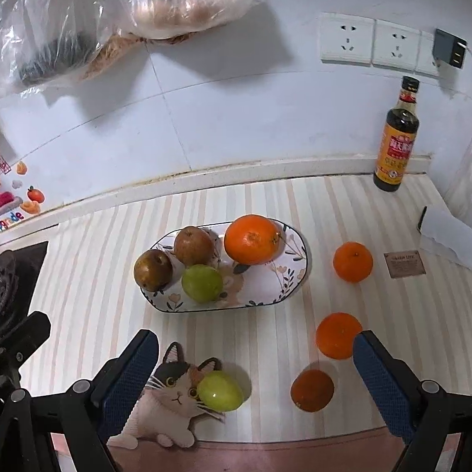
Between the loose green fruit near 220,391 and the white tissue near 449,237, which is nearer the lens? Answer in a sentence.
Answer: Between the white tissue near 449,237 and the loose green fruit near 220,391, the one that comes first in depth is the loose green fruit.
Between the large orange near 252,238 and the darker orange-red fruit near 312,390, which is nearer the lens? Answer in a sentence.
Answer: Between the darker orange-red fruit near 312,390 and the large orange near 252,238, the one that comes first in depth is the darker orange-red fruit.
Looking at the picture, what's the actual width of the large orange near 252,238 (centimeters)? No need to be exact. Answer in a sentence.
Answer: The estimated width of the large orange near 252,238 is 9 centimeters.
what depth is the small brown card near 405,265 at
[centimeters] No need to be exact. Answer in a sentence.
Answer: Looking through the camera, the small brown card near 405,265 is about 38 centimeters away.
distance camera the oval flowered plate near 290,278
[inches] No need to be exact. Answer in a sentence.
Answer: Relative to the camera, the oval flowered plate near 290,278 sits at a depth of 15 inches.
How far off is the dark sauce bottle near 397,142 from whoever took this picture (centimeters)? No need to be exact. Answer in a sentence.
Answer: From where the picture was taken, the dark sauce bottle near 397,142 is about 36 centimeters away.
